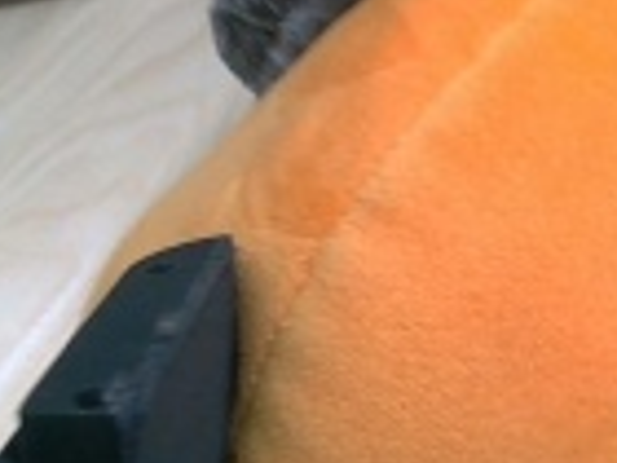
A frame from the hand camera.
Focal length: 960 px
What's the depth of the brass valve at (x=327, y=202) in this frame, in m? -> not in the image
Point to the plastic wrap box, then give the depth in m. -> no plastic wrap box in view
Point to an orange plush, then give the depth in m. -> (x=517, y=288), 0.082m
What is the direct line distance between point (x=561, y=235) and point (x=385, y=284), in m? -> 0.017
